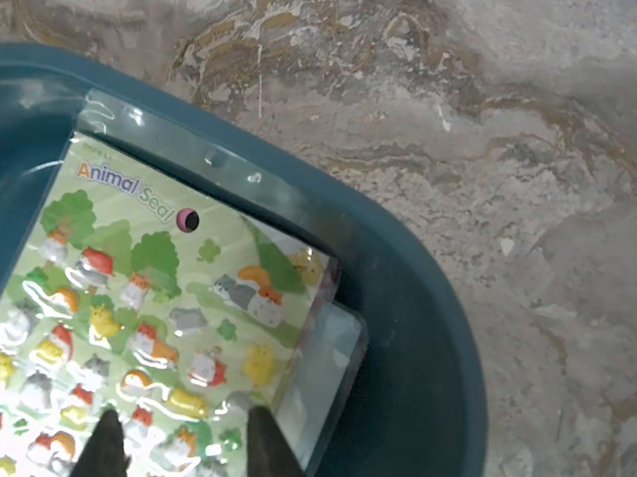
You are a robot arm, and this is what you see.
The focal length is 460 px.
1. What's the z-distance of pixel (176, 177) from the camera?
Maybe 141 millimetres.
2. Find which of the green sticker sheet at (128, 324) and pixel (202, 72) lies farther from the camera.
Pixel (202, 72) is deeper.
3. please estimate depth for pixel (369, 64)
Depth: 185 millimetres.
4. How far is pixel (262, 422) from me, looking through this camera?
Maybe 93 millimetres.
